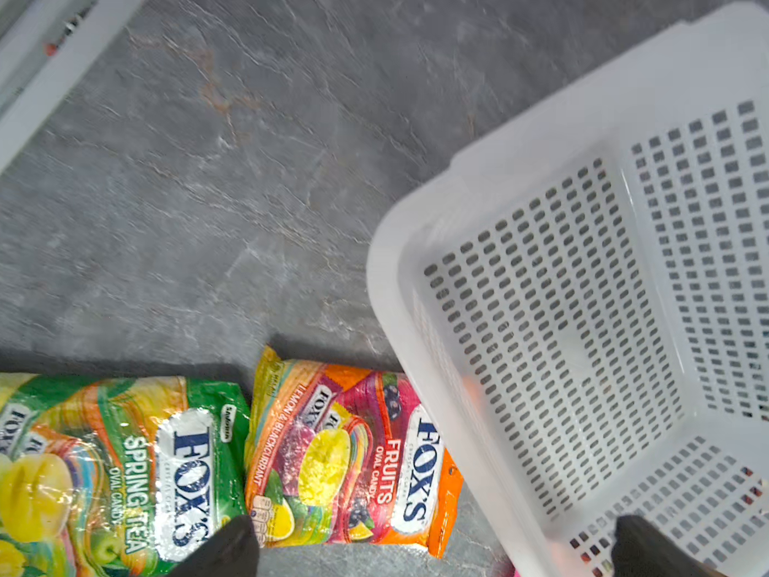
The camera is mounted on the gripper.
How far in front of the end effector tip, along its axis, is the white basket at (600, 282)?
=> About 0.24 m, forward only.
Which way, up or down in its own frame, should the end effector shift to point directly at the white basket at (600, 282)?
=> The gripper should go down.
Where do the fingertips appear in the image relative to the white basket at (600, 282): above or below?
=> The fingertips appear below the white basket at (600, 282) in the image.
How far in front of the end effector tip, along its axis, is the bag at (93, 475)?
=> About 0.10 m, forward only.
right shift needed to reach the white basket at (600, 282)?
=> Yep
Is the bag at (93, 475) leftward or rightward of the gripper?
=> The bag at (93, 475)? left.
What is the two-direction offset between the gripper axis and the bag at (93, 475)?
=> You'd move 0.20 m to the left and 0.09 m down.
